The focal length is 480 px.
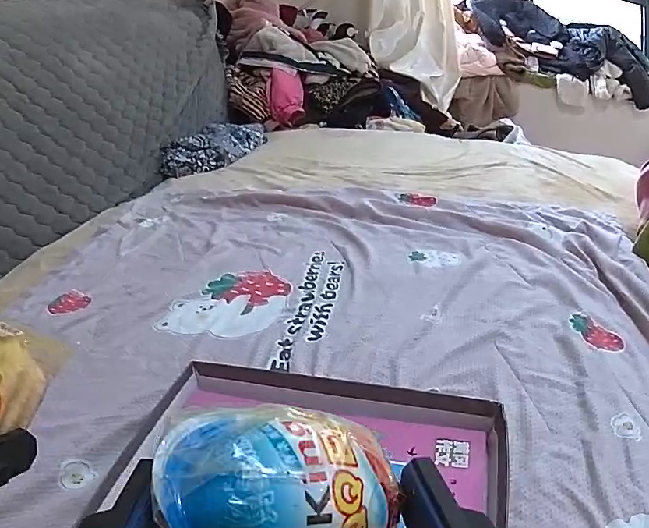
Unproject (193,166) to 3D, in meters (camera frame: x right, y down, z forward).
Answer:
(-0.357, -0.279, 1.285)

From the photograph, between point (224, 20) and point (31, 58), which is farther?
point (224, 20)

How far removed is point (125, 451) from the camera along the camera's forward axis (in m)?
0.352

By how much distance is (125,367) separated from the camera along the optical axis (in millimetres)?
490

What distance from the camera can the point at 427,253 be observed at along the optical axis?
2.309 feet

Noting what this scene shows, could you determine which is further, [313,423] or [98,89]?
[98,89]

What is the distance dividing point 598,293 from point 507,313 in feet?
0.524

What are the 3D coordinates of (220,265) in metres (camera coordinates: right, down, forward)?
(-0.152, 0.001, 0.693)

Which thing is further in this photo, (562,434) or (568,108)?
(568,108)

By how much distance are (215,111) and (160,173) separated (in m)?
0.447

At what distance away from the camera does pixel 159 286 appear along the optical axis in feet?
2.134

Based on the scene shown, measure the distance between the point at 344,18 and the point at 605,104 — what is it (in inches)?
60.00

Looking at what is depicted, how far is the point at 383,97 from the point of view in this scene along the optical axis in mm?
1894

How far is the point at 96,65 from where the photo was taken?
1.079 meters

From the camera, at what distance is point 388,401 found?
0.415 m

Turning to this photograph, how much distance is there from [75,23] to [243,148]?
63.4cm

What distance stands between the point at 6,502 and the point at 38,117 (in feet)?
2.854

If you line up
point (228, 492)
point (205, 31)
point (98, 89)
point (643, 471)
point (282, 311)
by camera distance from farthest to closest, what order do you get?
point (205, 31)
point (98, 89)
point (282, 311)
point (643, 471)
point (228, 492)

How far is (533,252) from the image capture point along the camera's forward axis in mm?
686

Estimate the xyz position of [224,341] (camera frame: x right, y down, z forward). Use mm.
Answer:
(-113, 87, 529)

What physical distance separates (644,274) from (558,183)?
558 mm

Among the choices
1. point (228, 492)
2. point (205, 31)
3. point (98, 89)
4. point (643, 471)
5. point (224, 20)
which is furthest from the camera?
point (224, 20)

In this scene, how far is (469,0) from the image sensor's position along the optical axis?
100.02 inches
